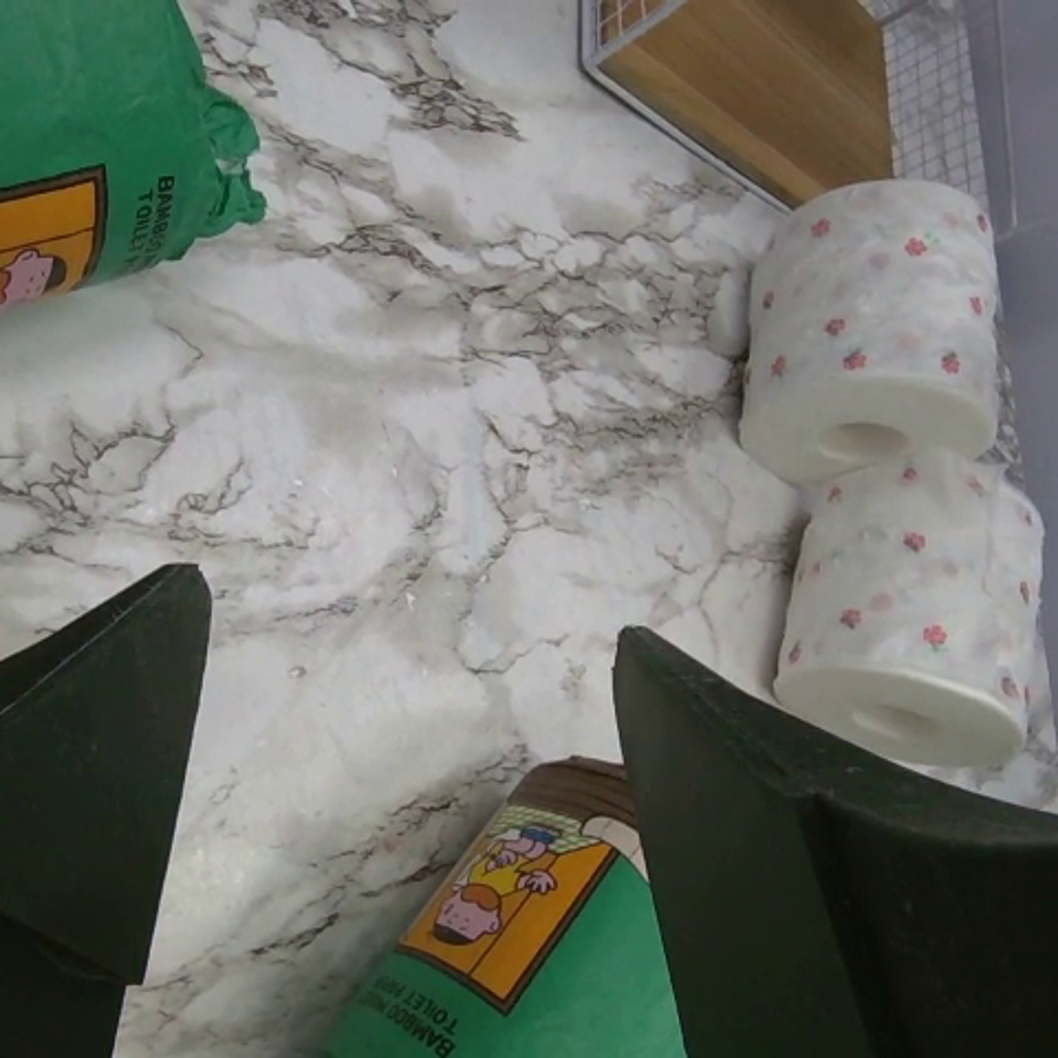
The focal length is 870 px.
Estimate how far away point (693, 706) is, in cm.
11.2
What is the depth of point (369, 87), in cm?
32.7
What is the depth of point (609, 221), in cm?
40.7
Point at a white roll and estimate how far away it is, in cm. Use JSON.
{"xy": [876, 292], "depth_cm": 38.8}
